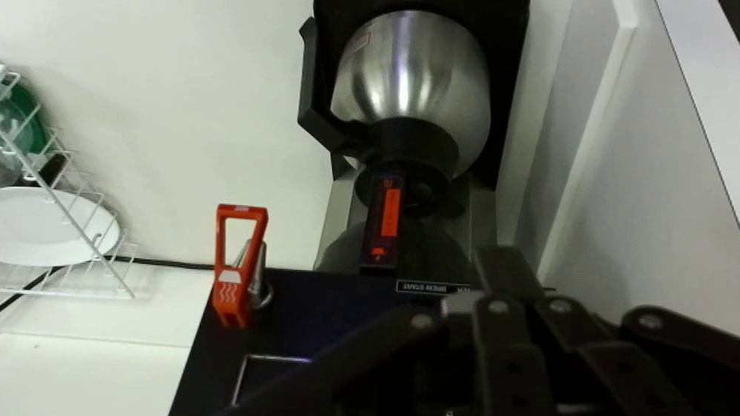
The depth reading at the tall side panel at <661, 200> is 342 mm.
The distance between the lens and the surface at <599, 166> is 468 mm.
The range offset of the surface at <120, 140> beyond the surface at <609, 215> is 346 mm.
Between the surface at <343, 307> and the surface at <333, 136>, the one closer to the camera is the surface at <343, 307>.
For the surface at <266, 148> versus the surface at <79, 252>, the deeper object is the surface at <79, 252>.
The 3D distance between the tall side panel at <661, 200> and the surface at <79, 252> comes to 891 mm.
